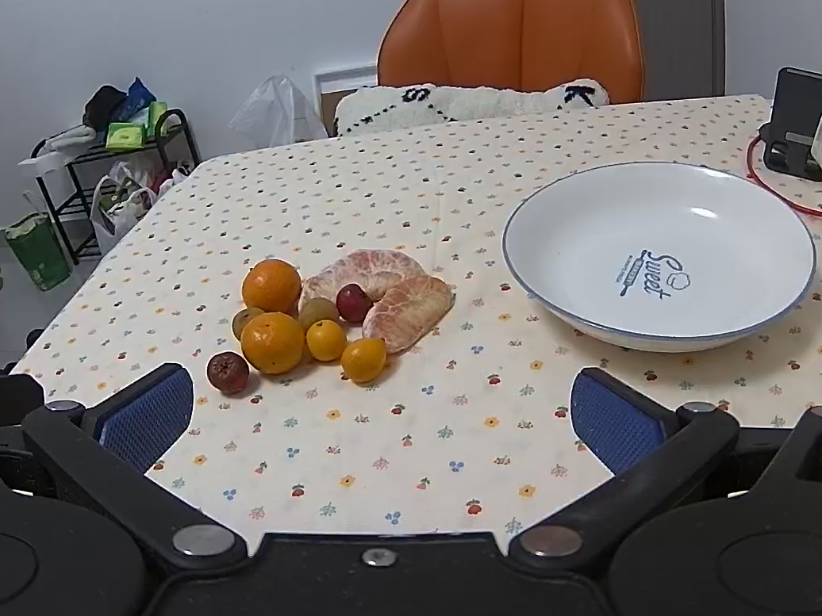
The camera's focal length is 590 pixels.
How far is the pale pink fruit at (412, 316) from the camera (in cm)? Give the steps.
Actual size ~ 3.7 cm
Opposite edges: (386, 292), (428, 331)
Size in the image = sqrt((428 - 386)**2 + (331 - 292)**2) = 57 px
Depth = focal length * actual size / size in the image = 590 * 3.7 / 57 = 38.3 cm
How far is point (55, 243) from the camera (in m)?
2.121
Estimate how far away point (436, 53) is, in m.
1.015
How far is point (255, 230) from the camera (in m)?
0.547
